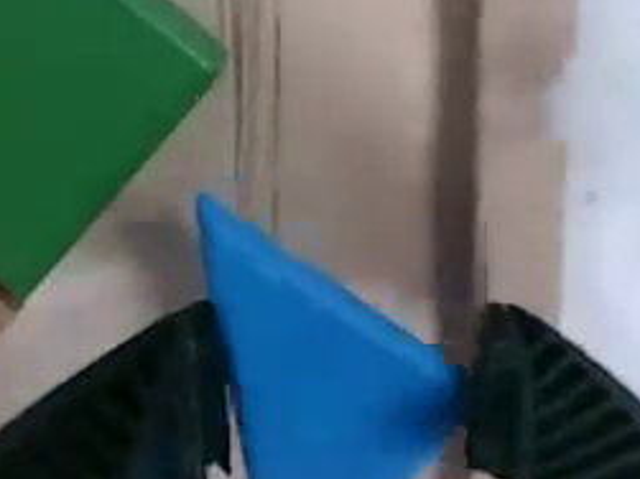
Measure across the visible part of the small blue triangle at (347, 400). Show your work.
Physical span ≈ 2.3 cm
Endpoints: (239, 422), (460, 379)
Span in pixels = √((460 - 239)² + (422 - 379)²) = 225 px
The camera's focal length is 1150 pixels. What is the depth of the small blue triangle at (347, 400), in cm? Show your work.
Distance = focal length · physical span / span in pixels = 1150 · 2.3 / 225 = 11.8 cm
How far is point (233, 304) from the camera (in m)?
0.12
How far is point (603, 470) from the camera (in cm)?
9.9
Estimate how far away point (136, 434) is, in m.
0.10
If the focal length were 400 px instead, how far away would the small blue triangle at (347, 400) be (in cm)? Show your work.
Distance = focal length · physical span / span in pixels = 400 · 2.3 / 225 = 4.1 cm
